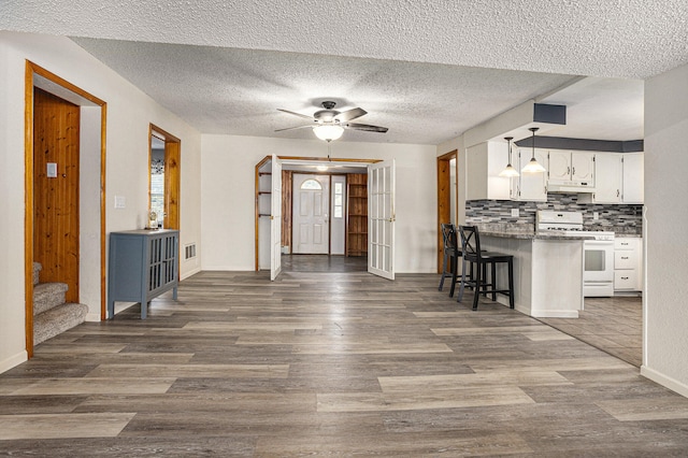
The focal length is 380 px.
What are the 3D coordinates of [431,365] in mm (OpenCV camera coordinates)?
(586, 909, 2537)

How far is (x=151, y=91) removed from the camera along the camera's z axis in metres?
4.29

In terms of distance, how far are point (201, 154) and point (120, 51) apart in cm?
342

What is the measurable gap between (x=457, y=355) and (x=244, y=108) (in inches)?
153

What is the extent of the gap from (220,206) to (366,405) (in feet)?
17.6

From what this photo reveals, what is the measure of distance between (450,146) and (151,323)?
5.24m

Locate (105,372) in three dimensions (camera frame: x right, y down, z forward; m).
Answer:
(-1.47, 0.88, 2.34)

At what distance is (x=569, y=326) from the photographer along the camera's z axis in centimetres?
353

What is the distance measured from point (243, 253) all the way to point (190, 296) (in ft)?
7.19

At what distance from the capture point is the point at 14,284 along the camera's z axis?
2449 millimetres

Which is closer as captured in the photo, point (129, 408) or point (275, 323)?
point (129, 408)

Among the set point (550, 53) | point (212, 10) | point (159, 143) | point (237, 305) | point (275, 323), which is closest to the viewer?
point (212, 10)

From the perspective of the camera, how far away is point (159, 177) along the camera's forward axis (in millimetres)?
8367

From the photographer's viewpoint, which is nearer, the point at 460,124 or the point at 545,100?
the point at 545,100

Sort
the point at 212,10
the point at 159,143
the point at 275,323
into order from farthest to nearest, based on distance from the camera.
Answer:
the point at 159,143 > the point at 275,323 > the point at 212,10

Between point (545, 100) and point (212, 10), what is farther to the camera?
point (545, 100)

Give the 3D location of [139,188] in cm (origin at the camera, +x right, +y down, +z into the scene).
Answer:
(-229, -45, 423)

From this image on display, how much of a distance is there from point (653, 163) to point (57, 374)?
12.7 ft

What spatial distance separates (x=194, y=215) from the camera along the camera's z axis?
6.22 meters

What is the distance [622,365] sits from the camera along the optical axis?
2600 millimetres

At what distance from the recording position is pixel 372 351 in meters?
2.80

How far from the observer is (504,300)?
440 cm

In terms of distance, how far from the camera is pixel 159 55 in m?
3.30
